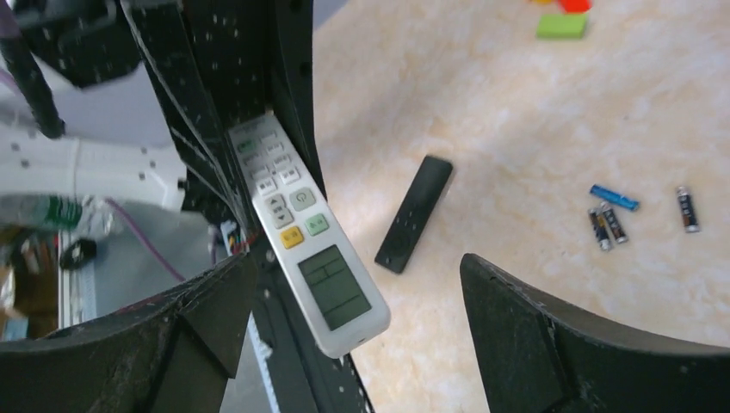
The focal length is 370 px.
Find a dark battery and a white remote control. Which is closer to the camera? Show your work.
Dark battery: pixel (690, 223), depth: about 32.6 cm
White remote control: pixel (345, 310), depth: about 16.9 cm
Depths: 16.9 < 32.6
Closer: white remote control
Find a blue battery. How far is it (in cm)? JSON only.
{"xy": [599, 191], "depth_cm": 36.7}
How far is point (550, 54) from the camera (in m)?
0.440
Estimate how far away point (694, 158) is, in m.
0.344
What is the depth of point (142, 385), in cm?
7.4
